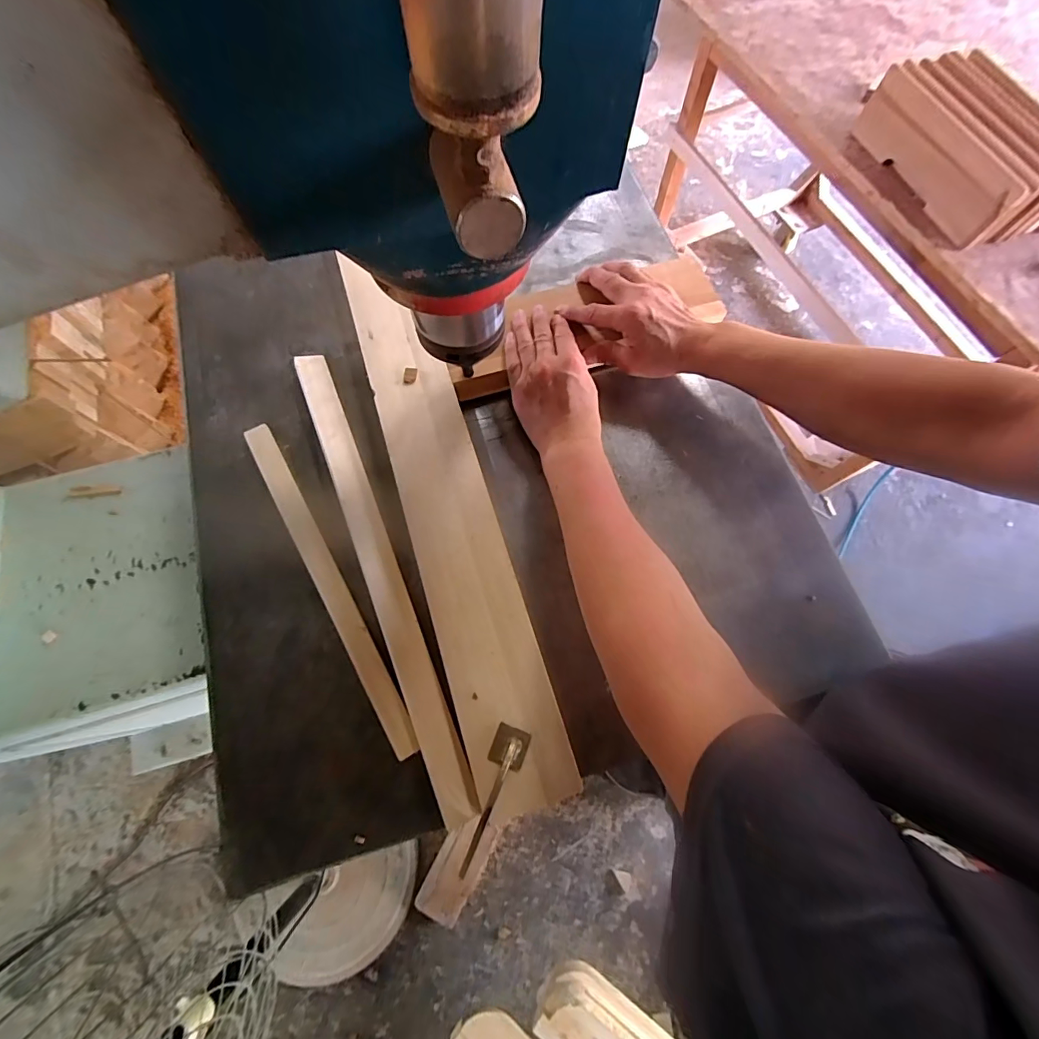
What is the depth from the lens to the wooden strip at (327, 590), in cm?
41.7
